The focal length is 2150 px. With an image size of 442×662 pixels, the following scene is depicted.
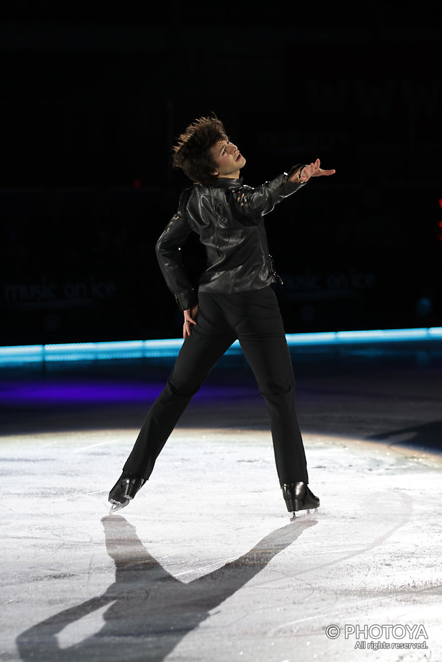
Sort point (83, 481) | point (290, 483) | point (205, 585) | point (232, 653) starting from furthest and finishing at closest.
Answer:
point (83, 481)
point (290, 483)
point (205, 585)
point (232, 653)

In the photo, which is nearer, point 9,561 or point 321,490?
point 9,561

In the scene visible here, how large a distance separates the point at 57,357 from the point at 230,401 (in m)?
8.64

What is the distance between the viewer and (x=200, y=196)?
10023 mm

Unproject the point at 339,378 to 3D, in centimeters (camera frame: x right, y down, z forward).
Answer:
(119, 48, 2158)

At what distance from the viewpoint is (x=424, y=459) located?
13055 mm

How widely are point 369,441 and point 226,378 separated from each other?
24.7 feet

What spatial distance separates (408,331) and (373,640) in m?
25.2

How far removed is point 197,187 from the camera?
10.1 m

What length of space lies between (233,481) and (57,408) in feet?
20.7

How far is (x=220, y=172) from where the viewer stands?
10031 mm

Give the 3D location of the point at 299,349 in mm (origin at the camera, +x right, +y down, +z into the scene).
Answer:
(1020, 238, 27797)

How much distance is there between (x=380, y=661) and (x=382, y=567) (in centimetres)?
198

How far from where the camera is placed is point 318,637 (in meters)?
6.66

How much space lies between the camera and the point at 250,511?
10312 millimetres

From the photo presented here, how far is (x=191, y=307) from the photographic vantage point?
10383 mm

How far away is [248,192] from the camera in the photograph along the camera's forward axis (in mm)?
9617

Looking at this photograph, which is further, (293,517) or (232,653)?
(293,517)

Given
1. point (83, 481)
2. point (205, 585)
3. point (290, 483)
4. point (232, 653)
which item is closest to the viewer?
point (232, 653)

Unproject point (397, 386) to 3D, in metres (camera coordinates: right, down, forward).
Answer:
(1.66, 0.52, 20.33)

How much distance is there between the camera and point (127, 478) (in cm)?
1039

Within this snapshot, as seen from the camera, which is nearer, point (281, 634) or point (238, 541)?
point (281, 634)

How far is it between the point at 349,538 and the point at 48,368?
15.5 meters
